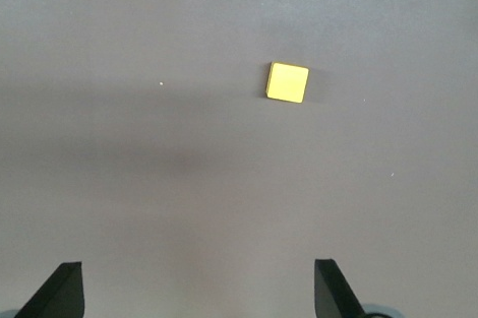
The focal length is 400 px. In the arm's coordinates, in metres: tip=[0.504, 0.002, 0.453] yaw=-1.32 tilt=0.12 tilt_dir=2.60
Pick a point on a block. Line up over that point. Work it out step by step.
Block: at (288, 82)
Spot straight below the gripper: (240, 104)
Gap right in the image ≈ 0.068 m
Gap up in the image ≈ 0.037 m
Image right, in the arm's axes = (cos(yaw), sin(yaw)) = (cos(-1.32), sin(-1.32)) = (0.248, -0.969)
Image up, in the arm's axes = (-sin(yaw), cos(yaw)) = (0.969, 0.248)
Move = gap right × image right + gap up × image up = 0.068 × (0.248, -0.969) + 0.037 × (0.969, 0.248) = (0.053, -0.057) m
Target = tip + move = (0.504, 0.002) + (0.053, -0.057) = (0.557, -0.055) m
Distance to move = √(0.053² + (-0.057)²) = 0.078 m
Lined up before the move (within 0.02 m)? 0.078 ≥ 0.02, so no
